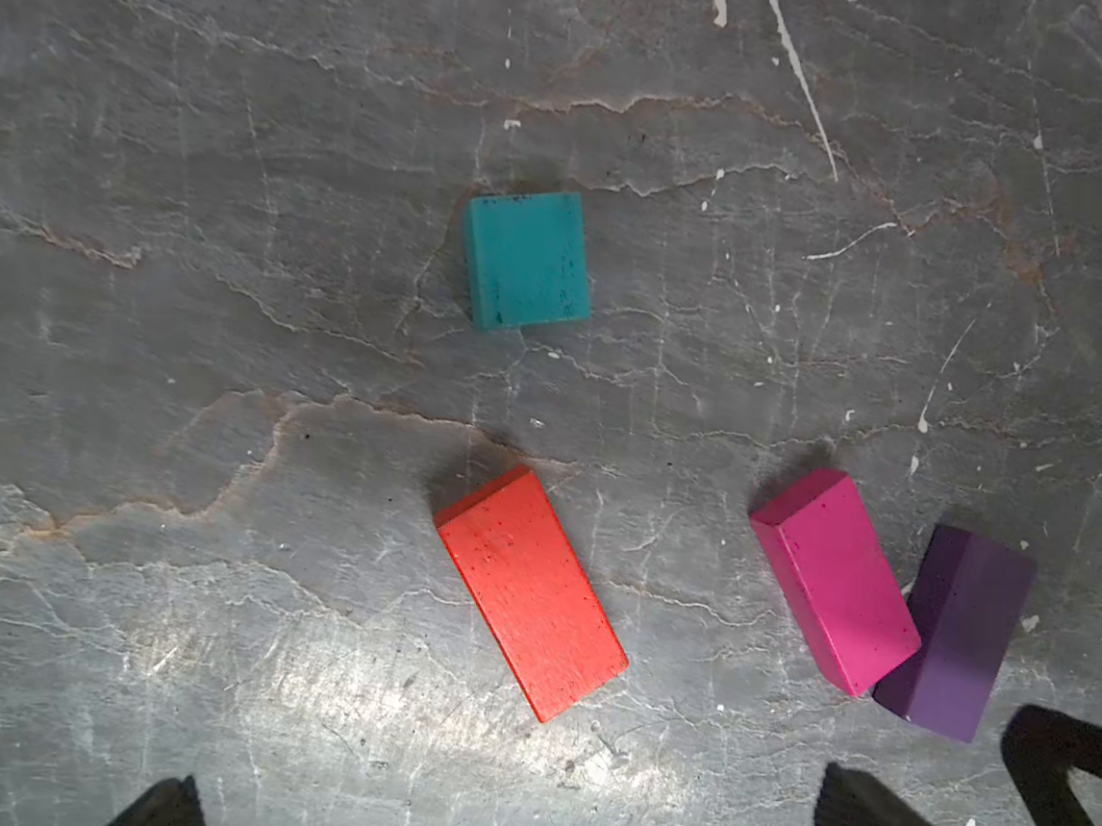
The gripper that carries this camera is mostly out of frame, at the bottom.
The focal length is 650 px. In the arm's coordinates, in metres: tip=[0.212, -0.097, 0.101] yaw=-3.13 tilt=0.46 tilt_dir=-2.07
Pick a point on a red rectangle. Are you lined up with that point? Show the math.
Red rectangle: pixel (530, 593)
Spot straight below the gripper: (436, 623)
Error right in the picture ≈ 0.023 m
Error up in the picture ≈ 0.011 m
Picture right, in the arm's axes = (cos(yaw), sin(yaw)) = (cos(-3.13), sin(-3.13)) = (-1.000, -0.012)
Picture up, in the arm's axes = (-sin(yaw), cos(yaw)) = (0.012, -1.000)
Move = error right * picture right + error up * picture up = 0.023 * (-1.000, -0.012) + 0.011 * (0.012, -1.000) = (-0.023, -0.011) m
Target = tip + move = (0.212, -0.097) + (-0.023, -0.011) = (0.189, -0.108) m
Distance to move = sqrt((-0.023)^2 + (-0.011)^2) = 0.025 m
Lined up (within 0.02 m)? 0.025 >= 0.02, so no
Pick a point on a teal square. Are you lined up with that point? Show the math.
Teal square: pixel (527, 258)
Spot straight below the gripper: (436, 623)
Error right in the picture ≈ 0.022 m
Error up in the picture ≈ 0.093 m
Picture right, in the arm's axes = (cos(yaw), sin(yaw)) = (cos(-3.13), sin(-3.13)) = (-1.000, -0.012)
Picture up, in the arm's axes = (-sin(yaw), cos(yaw)) = (0.012, -1.000)
Move = error right * picture right + error up * picture up = 0.022 * (-1.000, -0.012) + 0.093 * (0.012, -1.000) = (-0.021, -0.093) m
Target = tip + move = (0.212, -0.097) + (-0.021, -0.093) = (0.191, -0.190) m
Distance to move = sqrt((-0.021)^2 + (-0.093)^2) = 0.095 m
Lined up (within 0.02 m)? 0.095 >= 0.02, so no
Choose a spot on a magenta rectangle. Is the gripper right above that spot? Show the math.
Magenta rectangle: pixel (835, 579)
Spot straight below the gripper: (436, 623)
Error right in the picture ≈ 0.118 m
Error up in the picture ≈ 0.009 m
Picture right, in the arm's axes = (cos(yaw), sin(yaw)) = (cos(-3.13), sin(-3.13)) = (-1.000, -0.012)
Picture up, in the arm's axes = (-sin(yaw), cos(yaw)) = (0.012, -1.000)
Move = error right * picture right + error up * picture up = 0.118 * (-1.000, -0.012) + 0.009 * (0.012, -1.000) = (-0.118, -0.010) m
Target = tip + move = (0.212, -0.097) + (-0.118, -0.010) = (0.094, -0.107) m
Distance to move = sqrt((-0.118)^2 + (-0.010)^2) = 0.118 m
Lined up (within 0.02 m)? 0.118 >= 0.02, so no
